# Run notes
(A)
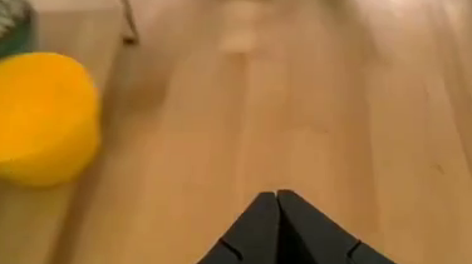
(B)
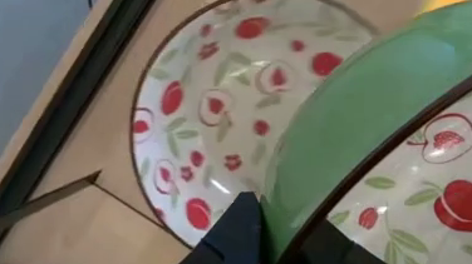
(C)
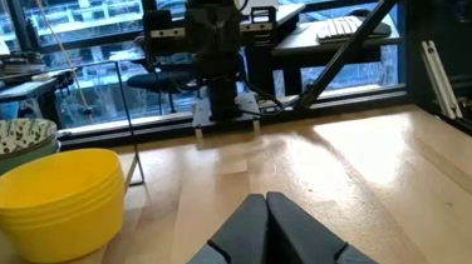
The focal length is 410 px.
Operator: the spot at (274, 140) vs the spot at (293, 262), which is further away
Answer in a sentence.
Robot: I'd go with the spot at (274, 140).
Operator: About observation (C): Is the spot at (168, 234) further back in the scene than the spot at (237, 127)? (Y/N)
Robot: N.
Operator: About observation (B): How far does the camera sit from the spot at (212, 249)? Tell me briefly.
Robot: 7.0 cm.
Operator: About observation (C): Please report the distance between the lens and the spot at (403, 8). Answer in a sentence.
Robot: The camera is 74.2 cm from the spot at (403, 8).
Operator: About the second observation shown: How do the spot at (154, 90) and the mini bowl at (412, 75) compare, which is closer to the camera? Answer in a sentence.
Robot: Pretty sure it's the mini bowl at (412, 75).
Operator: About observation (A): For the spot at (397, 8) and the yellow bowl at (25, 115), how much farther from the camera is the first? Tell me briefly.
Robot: About 24.6 cm.
